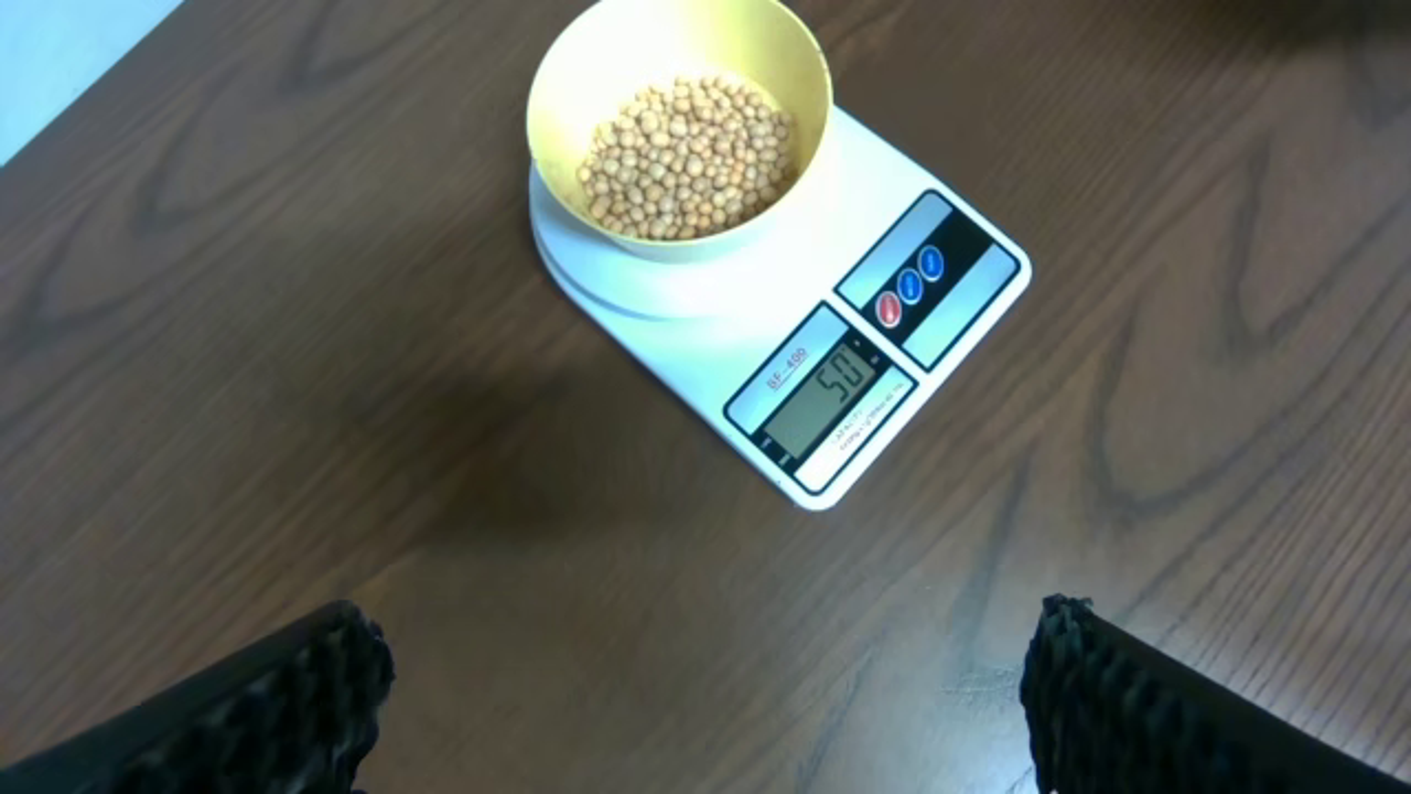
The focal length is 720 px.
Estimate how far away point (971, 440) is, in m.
0.32
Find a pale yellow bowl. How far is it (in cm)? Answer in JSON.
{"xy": [640, 43], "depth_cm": 30.8}
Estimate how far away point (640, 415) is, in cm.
33.2
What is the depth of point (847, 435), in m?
0.30
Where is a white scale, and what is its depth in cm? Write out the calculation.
Location: (805, 334)
Edge pixels: (653, 370), (868, 130)
Size in pixels = sqrt((868 - 653)^2 + (370 - 130)^2) = 322 px
Actual size ≈ 15.1 cm
Distance from the camera = focal length * actual size / size in pixels = 720 * 15.1 / 322 = 33.8 cm
